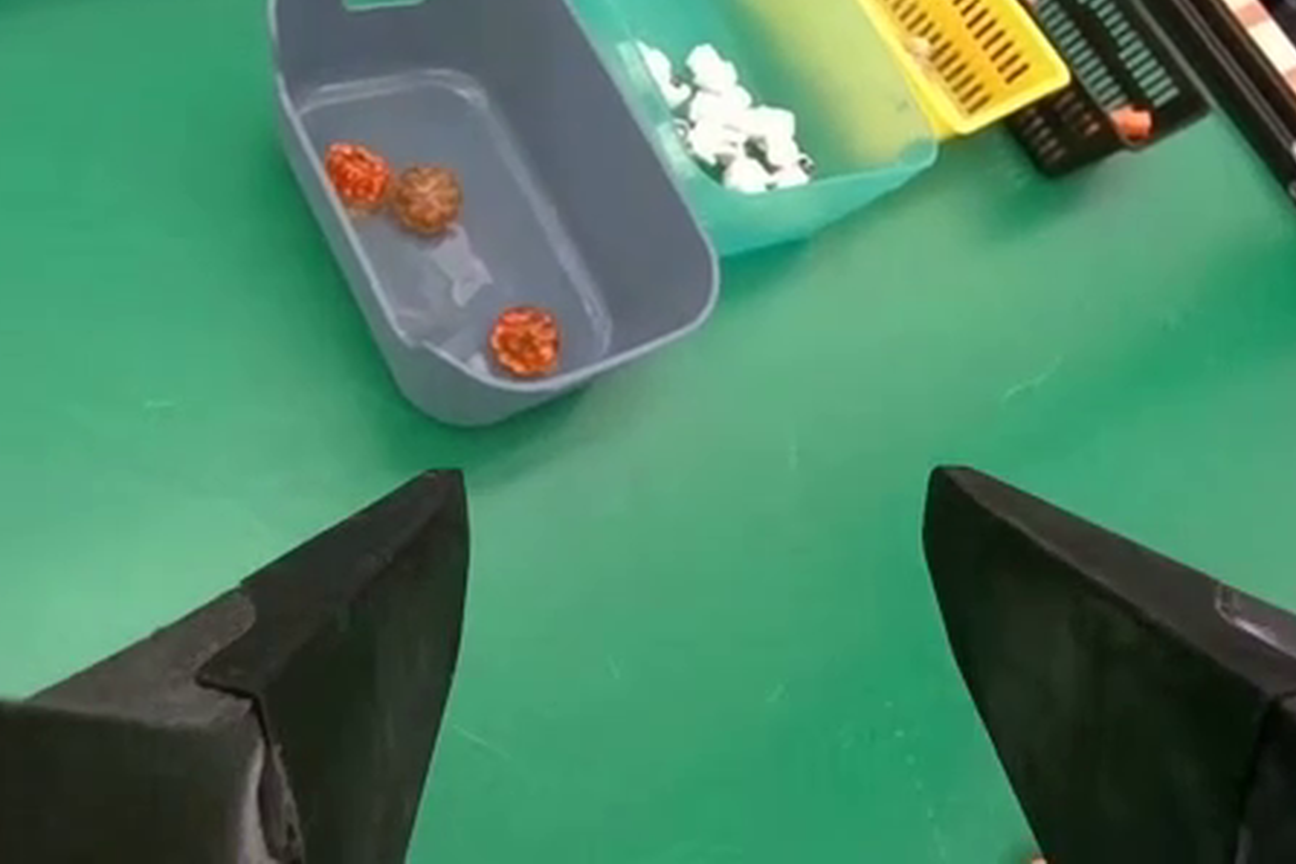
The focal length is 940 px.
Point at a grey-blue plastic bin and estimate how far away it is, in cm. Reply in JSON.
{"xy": [439, 68], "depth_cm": 35.1}
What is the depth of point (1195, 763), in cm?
6.4
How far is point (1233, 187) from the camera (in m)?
0.637
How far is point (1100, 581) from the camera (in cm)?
7.5
